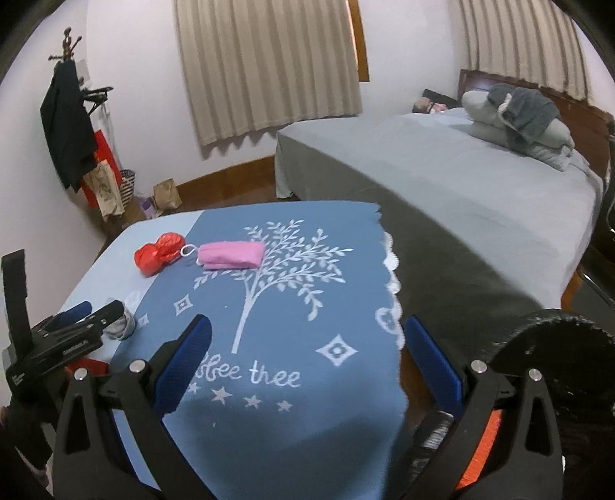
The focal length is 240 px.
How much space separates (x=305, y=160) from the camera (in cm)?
116.4

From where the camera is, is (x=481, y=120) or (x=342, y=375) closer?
(x=342, y=375)

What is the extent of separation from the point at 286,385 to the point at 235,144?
2.10 metres

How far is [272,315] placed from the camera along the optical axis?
231 millimetres

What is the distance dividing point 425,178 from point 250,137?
1.76 metres

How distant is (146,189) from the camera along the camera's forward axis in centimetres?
173.5

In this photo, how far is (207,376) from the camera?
181 mm

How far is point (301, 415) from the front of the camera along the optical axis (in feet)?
0.49

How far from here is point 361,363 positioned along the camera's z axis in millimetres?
180

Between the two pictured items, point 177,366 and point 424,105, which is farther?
point 424,105

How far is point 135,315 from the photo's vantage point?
9.67 inches

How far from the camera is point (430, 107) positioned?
77.36 inches

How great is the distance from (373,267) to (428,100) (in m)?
2.73

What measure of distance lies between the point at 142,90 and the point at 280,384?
2.25 metres

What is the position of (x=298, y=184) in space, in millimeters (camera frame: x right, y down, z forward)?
(-63, -417, 1397)

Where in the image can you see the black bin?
(557, 354)

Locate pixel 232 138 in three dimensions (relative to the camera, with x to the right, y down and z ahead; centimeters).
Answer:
(-66.9, -100.0, 181.8)

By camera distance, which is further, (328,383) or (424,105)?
(424,105)
